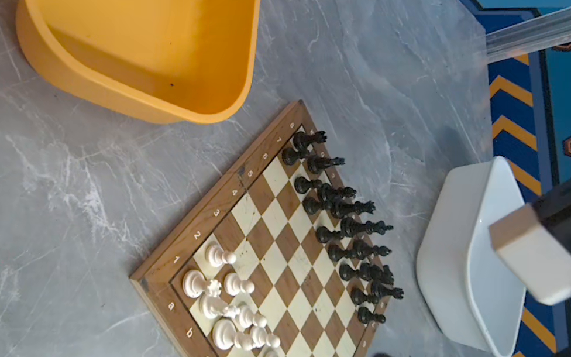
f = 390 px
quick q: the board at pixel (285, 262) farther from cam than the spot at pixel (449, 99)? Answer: No
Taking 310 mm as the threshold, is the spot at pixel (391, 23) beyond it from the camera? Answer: Yes
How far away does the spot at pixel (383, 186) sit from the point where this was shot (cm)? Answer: 55.0 cm or so.
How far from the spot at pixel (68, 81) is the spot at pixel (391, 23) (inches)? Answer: Around 20.2 in.
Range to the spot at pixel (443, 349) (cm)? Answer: It's roughly 63.0 cm from the lens.
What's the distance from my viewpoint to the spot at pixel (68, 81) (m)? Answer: Roughly 0.204 m.
